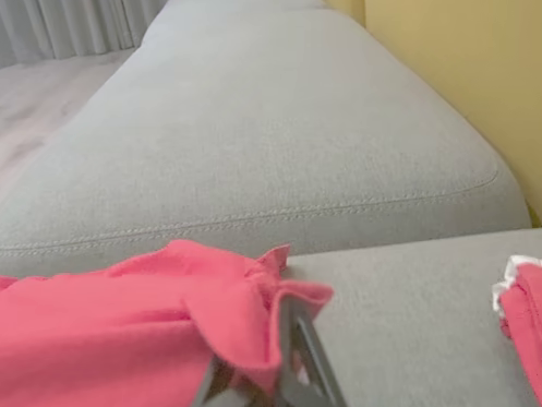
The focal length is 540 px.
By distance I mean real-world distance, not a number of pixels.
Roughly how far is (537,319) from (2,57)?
390.0 centimetres

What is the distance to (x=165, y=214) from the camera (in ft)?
1.629

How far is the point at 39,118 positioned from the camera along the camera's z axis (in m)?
2.249

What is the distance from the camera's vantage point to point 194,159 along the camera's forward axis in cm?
55.5

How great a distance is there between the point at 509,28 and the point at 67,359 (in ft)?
1.931

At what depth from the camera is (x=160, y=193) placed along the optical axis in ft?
1.693

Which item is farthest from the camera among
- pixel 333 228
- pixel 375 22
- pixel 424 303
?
pixel 375 22

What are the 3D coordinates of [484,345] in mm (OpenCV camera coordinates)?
(97, 64, 239)

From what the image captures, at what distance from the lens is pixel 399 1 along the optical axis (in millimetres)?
1051

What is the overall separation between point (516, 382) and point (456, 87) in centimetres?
61.2

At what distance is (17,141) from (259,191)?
1770mm

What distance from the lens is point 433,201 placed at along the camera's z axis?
484 millimetres

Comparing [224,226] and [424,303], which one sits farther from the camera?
[224,226]

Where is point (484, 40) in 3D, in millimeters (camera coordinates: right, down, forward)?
(250, -188, 660)

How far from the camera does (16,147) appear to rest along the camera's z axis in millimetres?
1927

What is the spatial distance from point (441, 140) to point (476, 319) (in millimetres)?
324

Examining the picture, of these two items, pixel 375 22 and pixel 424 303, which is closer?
pixel 424 303

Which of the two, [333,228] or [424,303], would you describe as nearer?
[424,303]

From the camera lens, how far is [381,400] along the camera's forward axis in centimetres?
21.3

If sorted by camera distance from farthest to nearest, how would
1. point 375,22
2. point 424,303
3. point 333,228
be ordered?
point 375,22 > point 333,228 > point 424,303

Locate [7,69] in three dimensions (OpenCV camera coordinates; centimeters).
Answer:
(-165.4, -83.4, 345.3)

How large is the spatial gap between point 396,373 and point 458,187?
0.302 meters

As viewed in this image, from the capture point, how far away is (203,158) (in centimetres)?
55.3
